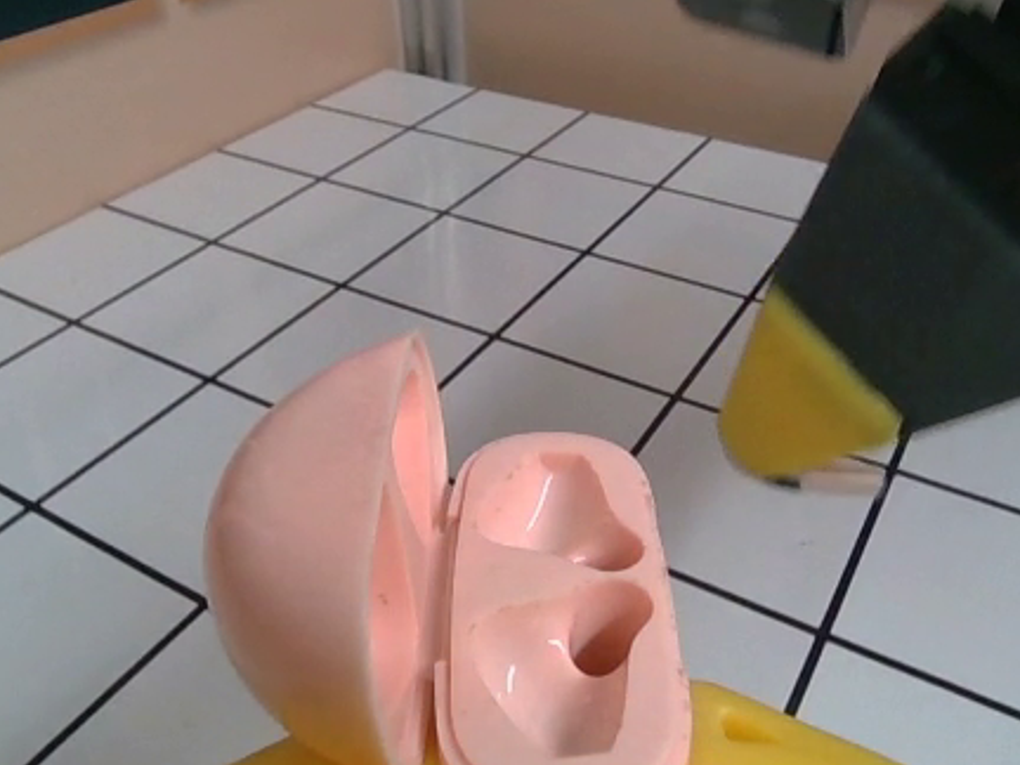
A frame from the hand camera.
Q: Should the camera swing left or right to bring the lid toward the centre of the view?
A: left
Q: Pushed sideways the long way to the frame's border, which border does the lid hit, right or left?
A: right
